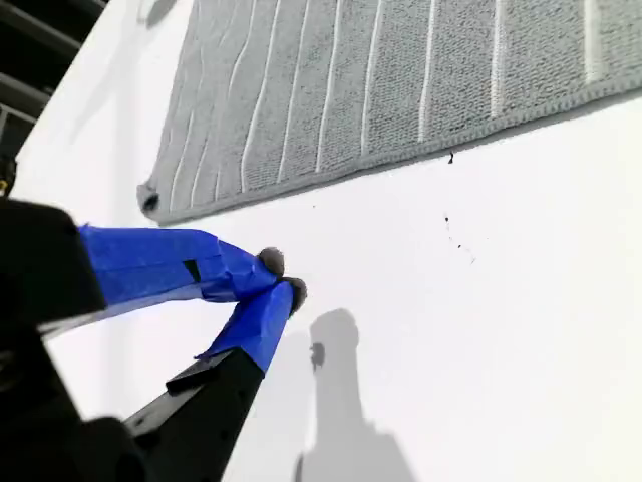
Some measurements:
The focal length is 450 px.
(1) How far into the scene is the spot at [389, 339], counting from the camera, in metres? A rough figure will do.
Solution: 0.13
(2) How far into the scene is the towel at [401, 80], counting from the camera, in metres? A rough figure will do.
Solution: 0.15
(3) How far into the scene is the spot at [359, 126], counting from the camera, in metres? A rough figure will do.
Solution: 0.16
(4) How far into the scene is the spot at [297, 54], counting from the camera, in metres? A rough figure will do.
Solution: 0.20
(5) How far into the scene is the spot at [297, 222], counting from the camera, in metres? A rough figure will do.
Solution: 0.17
(6) How far into the scene is the spot at [305, 205], counting from the camera, in metres? A rough figure will do.
Solution: 0.17
(7) Estimate, in the real 3D scene, the distance from the towel at [401, 80] to the spot at [580, 338]. [metres] A rough figure will do.
Solution: 0.10
(8) Tell me the distance from the camera to the spot at [580, 338]. [metres] A rough figure will do.
Solution: 0.10
